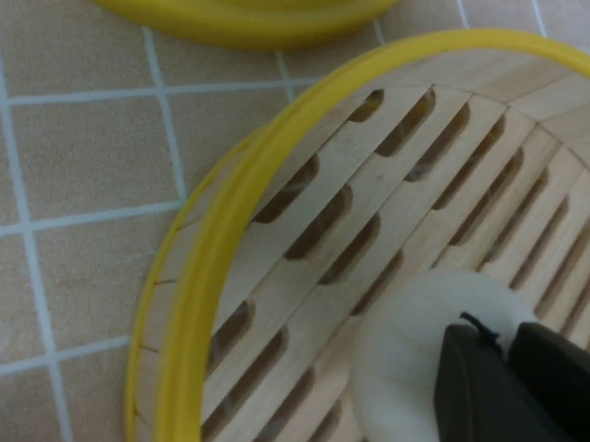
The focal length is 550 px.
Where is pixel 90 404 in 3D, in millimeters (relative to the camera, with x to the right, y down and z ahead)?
(-62, 56, 167)

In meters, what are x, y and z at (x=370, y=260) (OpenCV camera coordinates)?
(0.025, 0.013, 0.187)

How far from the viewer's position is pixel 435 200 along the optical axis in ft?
0.664

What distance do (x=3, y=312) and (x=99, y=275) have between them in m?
0.029

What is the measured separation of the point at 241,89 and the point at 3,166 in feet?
0.281

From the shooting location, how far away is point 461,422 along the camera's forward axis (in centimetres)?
9.1

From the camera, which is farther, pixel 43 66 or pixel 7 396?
pixel 43 66

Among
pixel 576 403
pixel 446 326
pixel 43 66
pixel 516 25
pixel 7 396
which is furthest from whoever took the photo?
pixel 516 25

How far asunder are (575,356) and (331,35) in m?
0.155

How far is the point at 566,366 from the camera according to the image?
0.098m

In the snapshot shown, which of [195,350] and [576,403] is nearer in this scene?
[576,403]

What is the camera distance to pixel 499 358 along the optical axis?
3.97 inches

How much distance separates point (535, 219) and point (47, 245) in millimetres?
174

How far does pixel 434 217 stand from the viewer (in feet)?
0.660

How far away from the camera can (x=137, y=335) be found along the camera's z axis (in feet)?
0.564

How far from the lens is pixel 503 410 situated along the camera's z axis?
0.086m

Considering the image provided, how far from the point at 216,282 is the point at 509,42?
124 mm

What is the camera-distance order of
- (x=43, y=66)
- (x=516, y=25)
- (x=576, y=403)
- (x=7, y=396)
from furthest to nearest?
(x=516, y=25) > (x=43, y=66) > (x=7, y=396) > (x=576, y=403)

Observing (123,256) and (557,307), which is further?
(557,307)

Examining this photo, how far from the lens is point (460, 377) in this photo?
0.318ft

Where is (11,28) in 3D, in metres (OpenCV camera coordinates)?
(-0.092, -0.063, 0.181)

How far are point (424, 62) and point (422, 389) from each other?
10.2cm

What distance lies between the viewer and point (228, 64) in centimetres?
20.7
